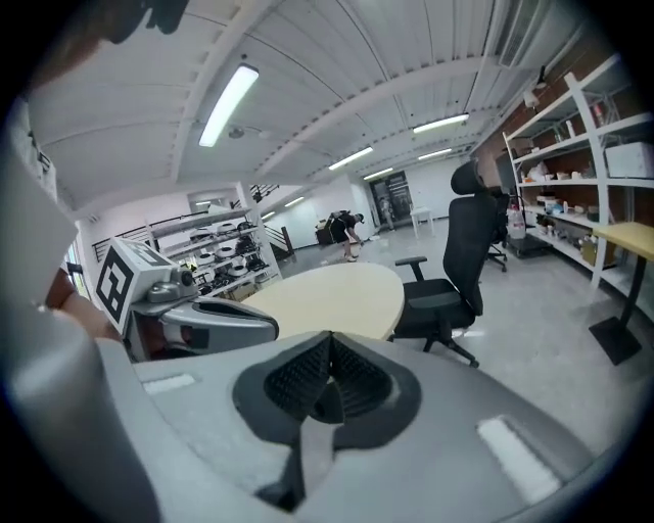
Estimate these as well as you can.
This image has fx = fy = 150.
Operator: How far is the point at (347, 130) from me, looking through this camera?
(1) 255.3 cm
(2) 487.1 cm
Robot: 1
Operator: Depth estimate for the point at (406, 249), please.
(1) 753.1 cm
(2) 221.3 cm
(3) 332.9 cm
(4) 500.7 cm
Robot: 3
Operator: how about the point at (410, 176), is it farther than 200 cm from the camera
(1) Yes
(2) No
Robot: 1
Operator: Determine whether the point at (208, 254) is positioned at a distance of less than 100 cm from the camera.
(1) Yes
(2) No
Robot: 2
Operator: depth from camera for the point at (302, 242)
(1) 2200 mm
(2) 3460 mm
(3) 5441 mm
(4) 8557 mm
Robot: 3
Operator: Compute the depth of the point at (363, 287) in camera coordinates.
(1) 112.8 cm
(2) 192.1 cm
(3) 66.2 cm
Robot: 3
